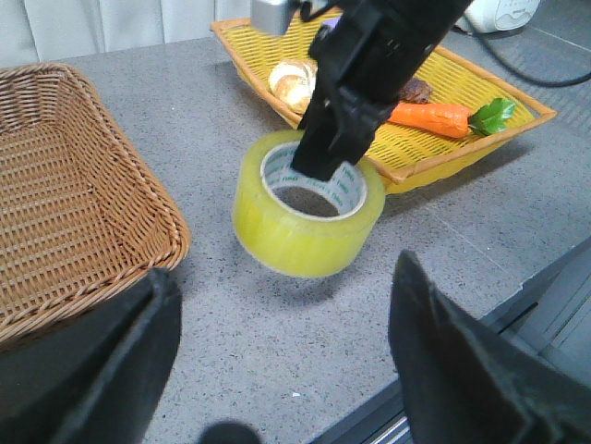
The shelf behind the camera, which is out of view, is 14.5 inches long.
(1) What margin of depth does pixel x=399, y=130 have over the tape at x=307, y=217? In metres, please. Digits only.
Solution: 0.294
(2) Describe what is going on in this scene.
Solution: A black robotic hand is holding a roll of yellow tape above a speckled grey surface. An empty brown woven basket sits on the left, and a yellow basket with toy-like food in it is at the back right. Blurry dark gripper parts show along the bottom edge.
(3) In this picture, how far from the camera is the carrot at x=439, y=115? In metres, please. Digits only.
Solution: 0.573
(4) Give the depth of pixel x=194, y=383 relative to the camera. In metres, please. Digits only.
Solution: 0.324
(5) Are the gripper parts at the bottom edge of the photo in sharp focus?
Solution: No, the dark parts along the bottom edge look blurry.
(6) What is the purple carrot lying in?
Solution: The carrot is orange, not purple; it's in a yellow basket.
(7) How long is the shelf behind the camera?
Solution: The shelf behind the camera is 14.5 inches long.
